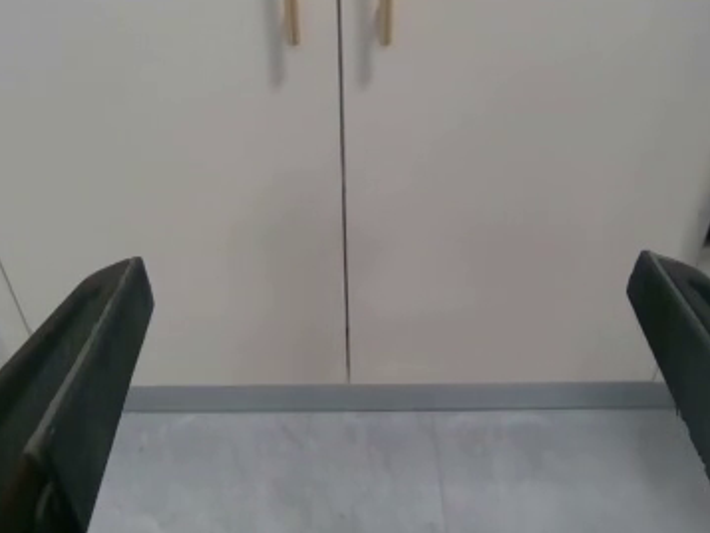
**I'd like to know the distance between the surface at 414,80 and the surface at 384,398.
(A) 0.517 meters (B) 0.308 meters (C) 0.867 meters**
A

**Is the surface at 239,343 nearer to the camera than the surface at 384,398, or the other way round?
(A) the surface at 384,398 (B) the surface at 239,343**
B

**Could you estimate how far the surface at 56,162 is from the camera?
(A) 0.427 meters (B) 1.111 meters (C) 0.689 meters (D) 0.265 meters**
C

